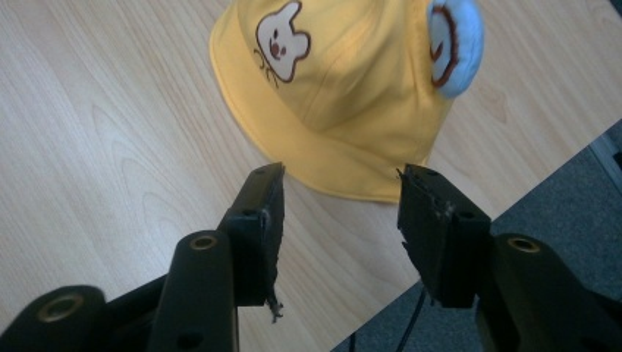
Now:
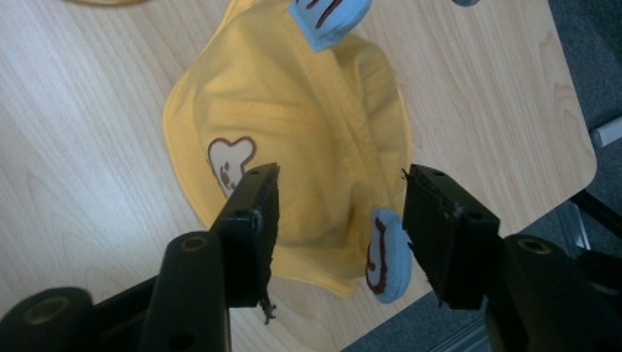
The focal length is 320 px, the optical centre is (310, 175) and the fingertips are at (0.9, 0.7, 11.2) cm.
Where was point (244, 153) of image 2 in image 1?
[291, 11]
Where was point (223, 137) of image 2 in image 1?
[270, 11]
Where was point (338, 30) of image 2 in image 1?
out of view
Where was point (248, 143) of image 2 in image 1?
[295, 3]
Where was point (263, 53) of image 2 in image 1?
out of view
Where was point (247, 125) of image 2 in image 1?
out of view
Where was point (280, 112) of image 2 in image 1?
out of view
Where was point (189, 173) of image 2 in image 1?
[237, 92]
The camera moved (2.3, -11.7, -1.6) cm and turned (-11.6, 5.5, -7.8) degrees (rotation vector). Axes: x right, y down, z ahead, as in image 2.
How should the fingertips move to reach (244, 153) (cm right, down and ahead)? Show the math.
Match in image 1: (291, 11)
Lens distortion: small
Without the rotation = (291, 11) rotated by (11.6, -5.5, 7.8) degrees = (286, -87)
Parallax in y = -87 - 153 = -240 px
Pixels from centre = -87 - 175 = -262 px
Depth = (focal length · move down - pixels from centre · move ahead) / parallax = (320 · (-11.7) - (-262) · (-1.6)) / (-240) = (-3744 - 419.2) / (-240) = -4163.2 / (-240) = 17.3 cm
Right of the camera = (x - centre x) · depth / focal length = (244 - 310) · 17.3 / 320 = -3.6 cm
Down from the camera = (y - centre y) · depth / focal length = (153 - 175) · 17.3 / 320 = -1.2 cm
From the fingertips = (right, down, depth) - fingertips = (-3.6, -1.2, 17.3) - (0.9, 0.7, 11.2) = (-4.5, -1.9, 6.1) cm
Would closing now pinch that exact spot? no
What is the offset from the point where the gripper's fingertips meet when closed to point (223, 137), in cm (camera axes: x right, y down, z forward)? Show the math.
Match in image 1: (270, 11)
Lens distortion: small
Without the rotation = (270, 11) rotated by (11.6, -5.5, 7.8) degrees = (262, -92)
Parallax in y = -92 - 137 = -229 px
Pixels from centre = -92 - 175 = -267 px
Depth = (focal length · move down - pixels from centre · move ahead) / parallax = (320 · (-11.7) - (-267) · (-1.6)) / (-229) = (-3744 - 427.2) / (-229) = -4171.2 / (-229) = 18.2 cm
Right of the camera = (x - centre x) · depth / focal length = (223 - 310) · 18.2 / 320 = -4.9 cm
Down from the camera = (y - centre y) · depth / focal length = (137 - 175) · 18.2 / 320 = -2.2 cm
From the fingertips = (right, down, depth) - fingertips = (-4.9, -2.2, 18.2) - (0.9, 0.7, 11.2) = (-5.8, -2.9, 7.0) cm
Would closing now pinch that exact spot? no
